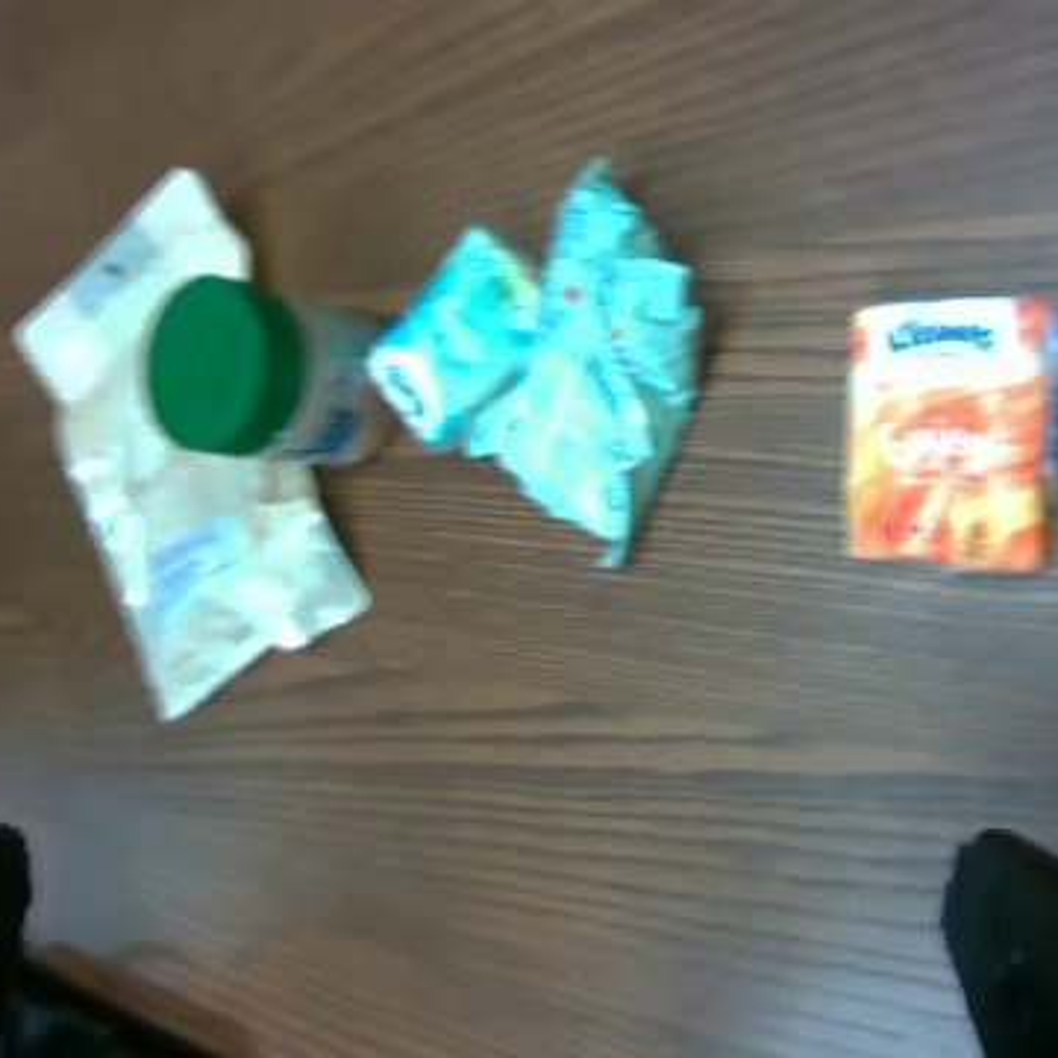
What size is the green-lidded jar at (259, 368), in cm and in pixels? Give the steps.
Real size ≈ 8.3 cm
Endpoints: (147, 358), (366, 379)
Apparent size = sqrt((366 - 147)^2 + (379 - 358)^2) = 220 px
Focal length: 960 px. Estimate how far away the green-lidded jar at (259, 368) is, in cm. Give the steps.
Depth = focal length * real size / apparent size = 960 * 8.3 / 220 = 36.2 cm
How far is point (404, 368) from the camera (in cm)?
36.4
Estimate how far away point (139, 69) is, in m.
0.507
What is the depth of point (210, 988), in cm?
46.8
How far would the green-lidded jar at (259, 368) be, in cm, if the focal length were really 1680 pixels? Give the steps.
Depth = focal length * real size / apparent size = 1680 * 8.3 / 220 = 63.4 cm
